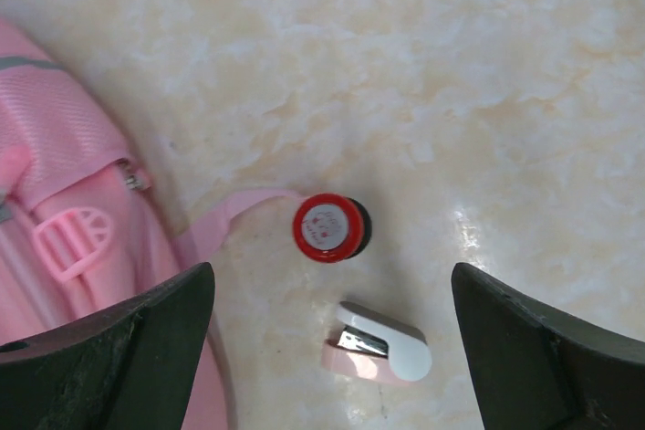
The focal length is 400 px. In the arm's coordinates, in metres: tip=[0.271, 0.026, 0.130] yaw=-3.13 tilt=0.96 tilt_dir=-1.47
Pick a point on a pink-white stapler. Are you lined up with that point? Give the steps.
Pink-white stapler: at (378, 342)
Spot straight below the gripper: (357, 259)
Offset right in the image ~ 0.012 m
Offset up in the image ~ -0.050 m
Image right, in the arm's axes = (cos(yaw), sin(yaw)) = (cos(-3.13), sin(-3.13)) = (-1.000, -0.012)
Image up, in the arm's axes = (-sin(yaw), cos(yaw)) = (0.012, -1.000)
Move = offset right * image right + offset up * image up = 0.012 * (-1.000, -0.012) + (-0.050) * (0.012, -1.000) = (-0.013, 0.050) m
Goal = tip + move = (0.271, 0.026) + (-0.013, 0.050) = (0.258, 0.076) m
Distance to move = sqrt((-0.013)**2 + 0.050**2) = 0.052 m
Lined up (within 0.02 m)? 0.052 >= 0.02, so no
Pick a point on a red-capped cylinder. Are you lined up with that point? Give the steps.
Red-capped cylinder: at (326, 227)
Spot straight below the gripper: (357, 259)
Offset right in the image ~ -0.011 m
Offset up in the image ~ 0.017 m
Image right, in the arm's axes = (cos(yaw), sin(yaw)) = (cos(-3.13), sin(-3.13)) = (-1.000, -0.012)
Image up, in the arm's axes = (-sin(yaw), cos(yaw)) = (0.012, -1.000)
Move = offset right * image right + offset up * image up = -0.011 * (-1.000, -0.012) + 0.017 * (0.012, -1.000) = (0.011, -0.017) m
Goal = tip + move = (0.271, 0.026) + (0.011, -0.017) = (0.282, 0.009) m
Distance to move = sqrt(0.011**2 + (-0.017)**2) = 0.02025 m
Lined up (within 0.02 m)? 0.02025 >= 0.02, so no
